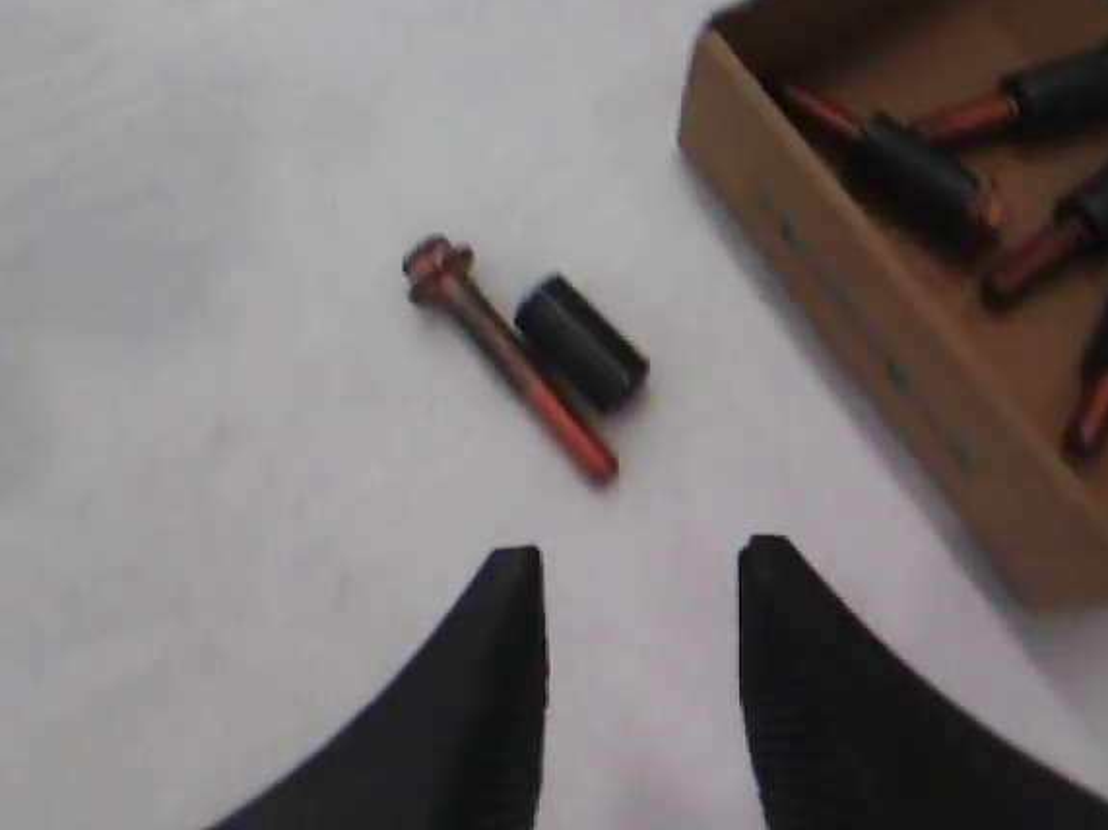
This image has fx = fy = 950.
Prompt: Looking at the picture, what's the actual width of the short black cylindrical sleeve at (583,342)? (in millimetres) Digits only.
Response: 17

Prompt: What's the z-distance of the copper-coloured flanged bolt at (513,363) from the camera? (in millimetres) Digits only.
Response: 238

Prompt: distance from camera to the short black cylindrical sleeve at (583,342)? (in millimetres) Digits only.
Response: 234

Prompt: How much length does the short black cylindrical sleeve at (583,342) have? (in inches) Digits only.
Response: 1.5

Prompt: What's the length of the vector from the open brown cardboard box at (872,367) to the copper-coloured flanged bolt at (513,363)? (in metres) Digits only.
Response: 0.089

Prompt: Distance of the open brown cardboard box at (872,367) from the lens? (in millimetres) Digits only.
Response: 238

